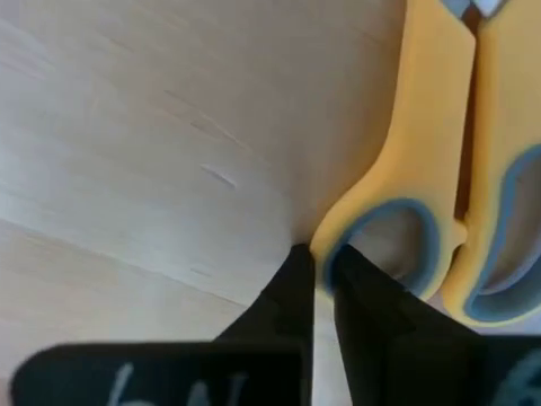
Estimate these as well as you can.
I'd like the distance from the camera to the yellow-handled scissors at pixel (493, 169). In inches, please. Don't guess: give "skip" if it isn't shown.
Approximately 3.3 in.
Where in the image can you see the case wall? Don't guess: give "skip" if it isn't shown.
skip
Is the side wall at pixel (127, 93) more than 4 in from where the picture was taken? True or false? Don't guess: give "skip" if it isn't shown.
skip
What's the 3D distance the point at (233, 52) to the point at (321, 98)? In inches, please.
Approximately 0.8 in.
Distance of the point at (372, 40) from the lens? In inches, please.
Approximately 2.8 in.
